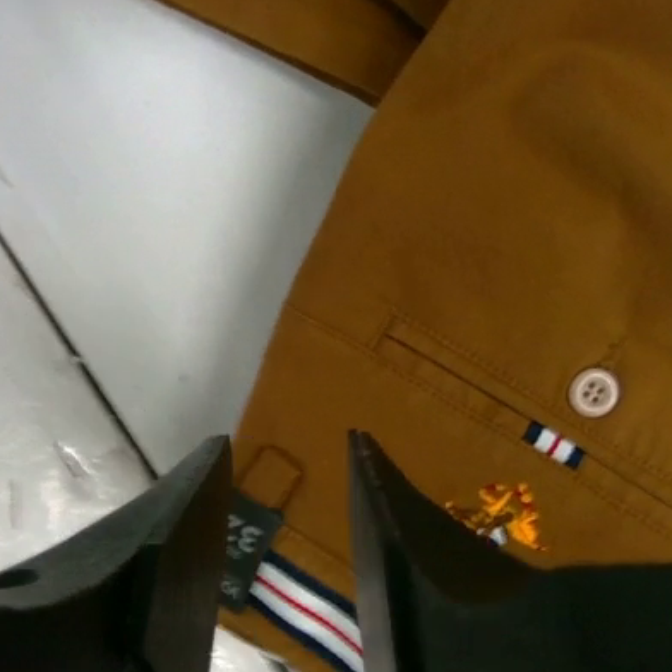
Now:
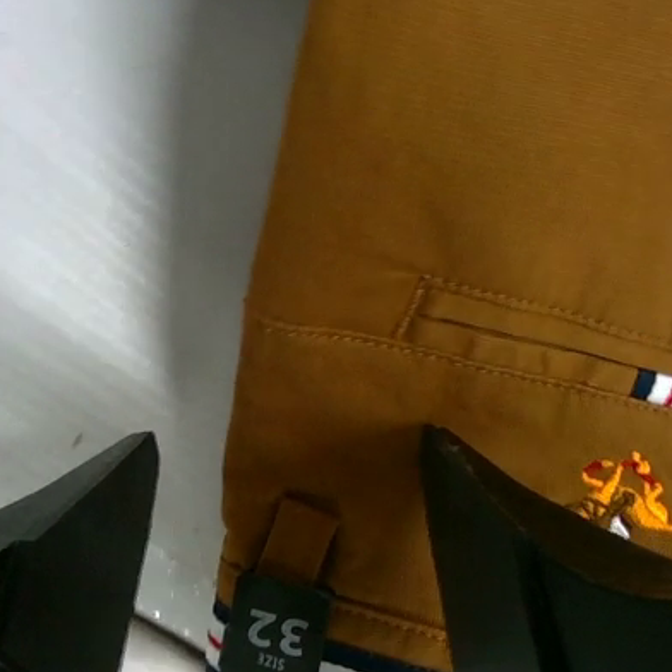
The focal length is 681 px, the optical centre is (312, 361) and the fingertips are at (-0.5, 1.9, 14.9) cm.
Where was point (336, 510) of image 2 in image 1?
[300, 464]
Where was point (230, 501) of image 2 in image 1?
[239, 435]
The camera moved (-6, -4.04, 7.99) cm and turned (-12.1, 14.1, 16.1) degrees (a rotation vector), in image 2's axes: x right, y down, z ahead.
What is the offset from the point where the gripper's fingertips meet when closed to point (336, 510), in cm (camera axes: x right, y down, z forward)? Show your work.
In image 1: (300, 464)
Lens distortion: small
Corrected for the turn = (300, 464) rotated by (12.1, -14.1, -16.1) degrees = (141, 345)
Parallax in x = 141 - 336 = -195 px
Pixels from centre = 141 - 312 = -171 px
Depth = (focal length × move right - pixels from centre × move ahead) / parallax = (681 × (-6) - (-171) × 7.99) / (-195) = (-4086 - (-1366.29)) / (-195) = -2719.71 / (-195) = 13.9 cm
Right of the camera = (x - centre x) × depth / focal length = (336 - 312) × 13.9 / 681 = 0.5 cm
Down from the camera = (y - centre y) × depth / focal length = (510 - 361) × 13.9 / 681 = 3.0 cm
Offset = (right, down, depth) - fingertips = (0.5, 3.0, 13.9) - (-0.5, 1.9, 14.9) = (1.0, 1.1, -1.0) cm
Would the fingertips close on that exact spot? yes
